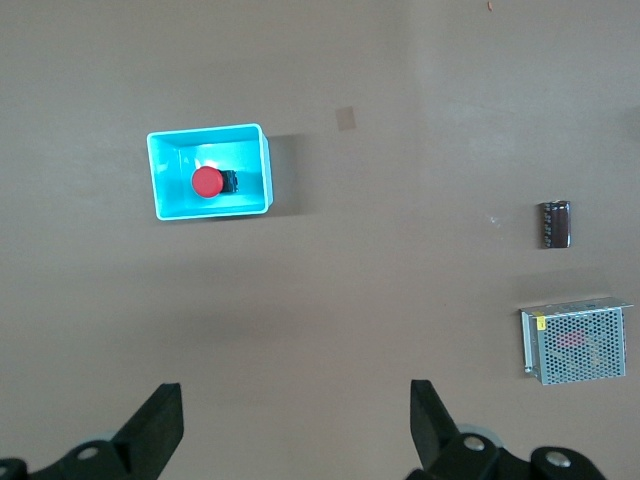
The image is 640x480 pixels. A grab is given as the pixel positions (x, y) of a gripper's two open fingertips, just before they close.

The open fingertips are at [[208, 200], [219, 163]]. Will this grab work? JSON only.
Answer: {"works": true}

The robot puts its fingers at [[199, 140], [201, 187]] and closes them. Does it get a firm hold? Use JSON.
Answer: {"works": false, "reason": "finger_hits_object"}

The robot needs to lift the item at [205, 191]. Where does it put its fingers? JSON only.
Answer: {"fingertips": [[214, 204], [215, 159]]}

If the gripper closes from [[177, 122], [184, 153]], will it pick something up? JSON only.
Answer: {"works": true}

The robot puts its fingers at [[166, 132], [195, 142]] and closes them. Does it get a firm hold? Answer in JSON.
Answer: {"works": false, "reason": "too_narrow"}

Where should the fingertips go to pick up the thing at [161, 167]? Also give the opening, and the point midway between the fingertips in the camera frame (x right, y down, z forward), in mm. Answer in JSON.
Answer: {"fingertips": [[210, 123], [212, 145]], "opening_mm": 28, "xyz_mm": [-143, -141, 496]}

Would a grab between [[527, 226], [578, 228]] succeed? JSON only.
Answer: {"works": true}

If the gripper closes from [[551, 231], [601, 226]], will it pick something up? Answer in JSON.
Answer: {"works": false, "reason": "finger_hits_object"}

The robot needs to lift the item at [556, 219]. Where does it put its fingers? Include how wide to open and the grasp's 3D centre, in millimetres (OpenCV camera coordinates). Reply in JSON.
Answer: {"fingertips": [[531, 226], [575, 226]], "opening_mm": 58, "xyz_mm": [311, -24, 521]}

